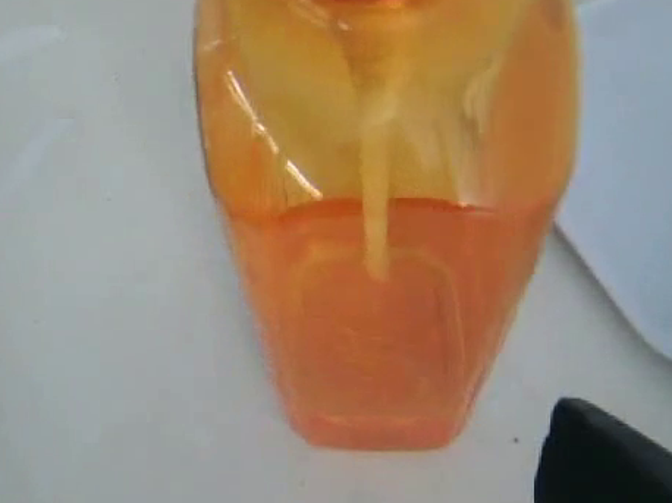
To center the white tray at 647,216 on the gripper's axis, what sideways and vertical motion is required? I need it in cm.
18.0 right / 2.9 down

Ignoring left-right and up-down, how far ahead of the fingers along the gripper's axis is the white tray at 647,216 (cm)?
21.5

